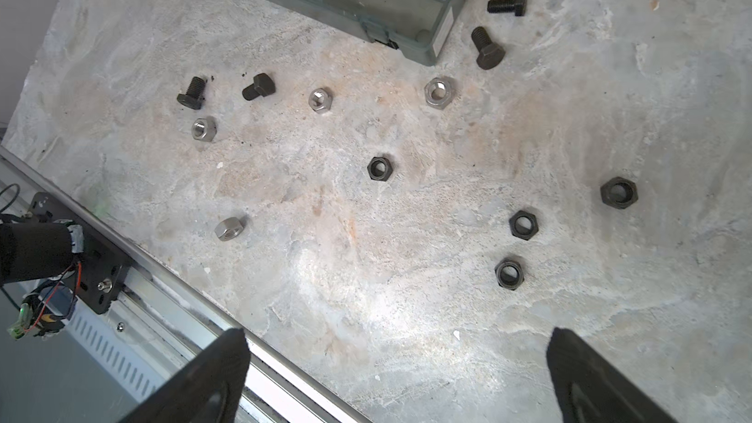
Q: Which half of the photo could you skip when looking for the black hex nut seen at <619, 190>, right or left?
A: left
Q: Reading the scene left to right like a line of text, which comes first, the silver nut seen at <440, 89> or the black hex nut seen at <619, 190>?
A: the silver nut
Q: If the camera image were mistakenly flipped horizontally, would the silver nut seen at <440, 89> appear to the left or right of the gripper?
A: left
